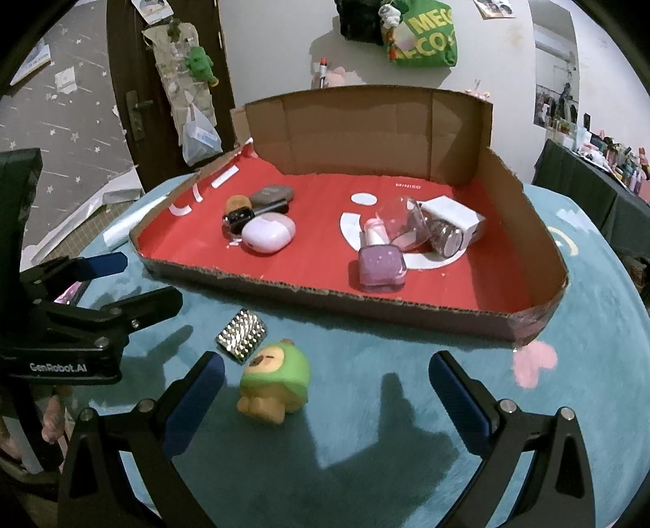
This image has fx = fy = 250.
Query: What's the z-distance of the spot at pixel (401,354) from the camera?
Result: Around 15.2 centimetres.
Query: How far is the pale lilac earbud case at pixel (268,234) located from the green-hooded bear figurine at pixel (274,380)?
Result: Around 14.2 centimetres.
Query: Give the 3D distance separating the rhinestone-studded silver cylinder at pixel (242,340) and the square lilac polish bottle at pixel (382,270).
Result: Around 10.9 centimetres.
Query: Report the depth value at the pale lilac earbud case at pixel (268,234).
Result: Around 22.0 centimetres.
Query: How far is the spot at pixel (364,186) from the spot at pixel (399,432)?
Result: Around 30.1 centimetres.
